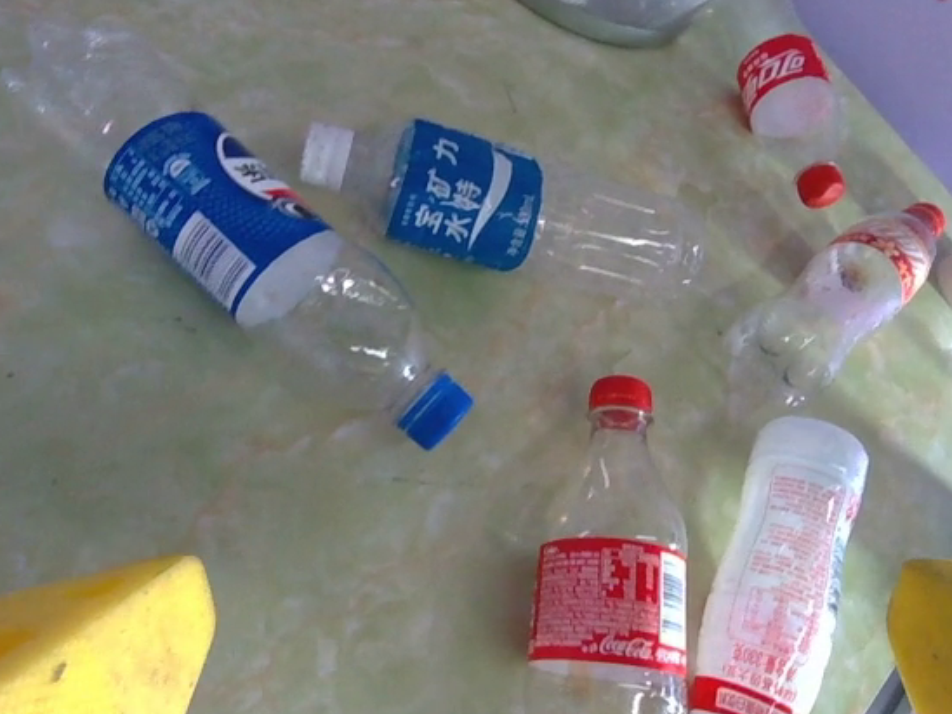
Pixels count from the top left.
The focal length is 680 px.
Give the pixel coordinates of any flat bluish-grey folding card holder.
not visible
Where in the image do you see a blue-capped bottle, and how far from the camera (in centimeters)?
[245, 251], 26.6 cm
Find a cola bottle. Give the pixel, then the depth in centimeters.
[610, 589], 25.4 cm
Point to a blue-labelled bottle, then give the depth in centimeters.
[471, 198], 32.2 cm
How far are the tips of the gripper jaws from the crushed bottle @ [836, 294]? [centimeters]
approximately 36.8 cm
